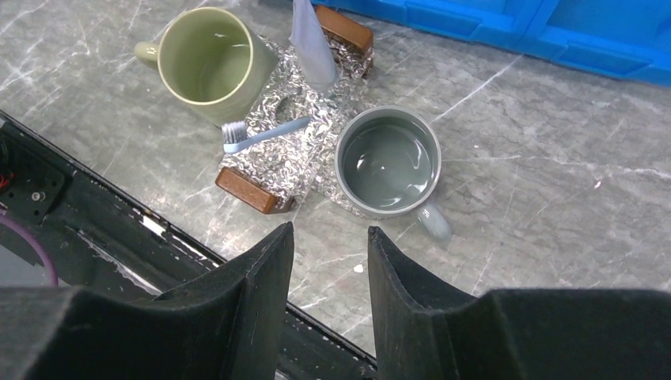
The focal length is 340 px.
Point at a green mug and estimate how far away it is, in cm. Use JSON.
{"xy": [213, 61], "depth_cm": 37.7}
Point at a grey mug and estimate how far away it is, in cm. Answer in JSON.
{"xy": [388, 148], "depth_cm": 35.6}
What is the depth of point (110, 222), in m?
0.40
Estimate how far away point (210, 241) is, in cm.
39.2
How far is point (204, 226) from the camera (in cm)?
39.4
